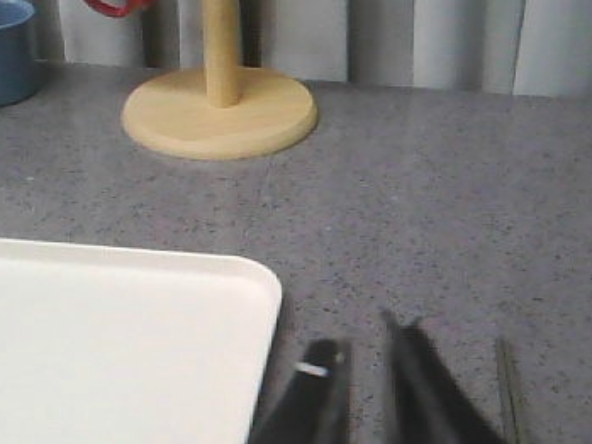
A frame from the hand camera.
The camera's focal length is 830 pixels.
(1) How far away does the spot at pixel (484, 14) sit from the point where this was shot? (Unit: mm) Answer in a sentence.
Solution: The estimated depth of the spot at pixel (484, 14) from the camera is 684 millimetres.
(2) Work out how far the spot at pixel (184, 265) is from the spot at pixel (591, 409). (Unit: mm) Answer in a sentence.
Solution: The 3D distance between the spot at pixel (184, 265) and the spot at pixel (591, 409) comes to 230 millimetres.
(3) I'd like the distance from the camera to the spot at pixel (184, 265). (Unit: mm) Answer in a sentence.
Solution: Seen from the camera, the spot at pixel (184, 265) lies at a depth of 481 millimetres.
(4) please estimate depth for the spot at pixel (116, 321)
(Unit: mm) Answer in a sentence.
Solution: Judging by eye, the spot at pixel (116, 321) is 451 millimetres from the camera.
